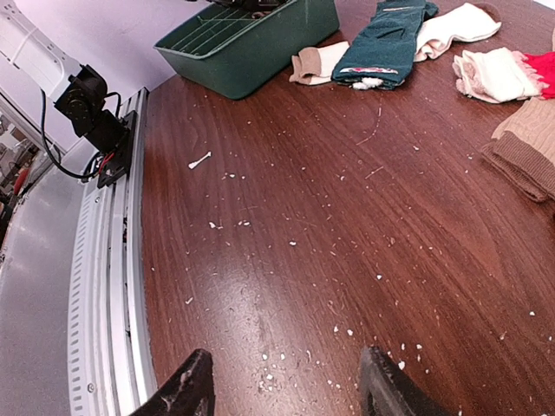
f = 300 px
How far must I translate sideways so my jaws align with the cream sock at (466, 23)? Round it. Answer: 24 cm to the right
Along the tool's pointing axis, how far past the tip is the cream sock at (466, 23)? Round it. Answer: 29 cm
